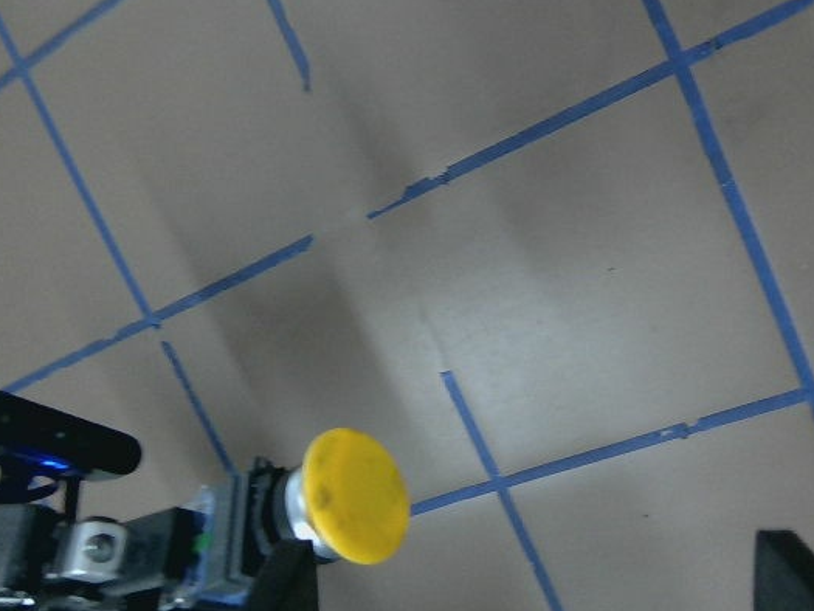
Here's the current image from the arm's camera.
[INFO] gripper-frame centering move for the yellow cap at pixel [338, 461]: left 8.3 centimeters and down 5.2 centimeters
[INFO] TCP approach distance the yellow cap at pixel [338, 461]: 20.4 centimeters
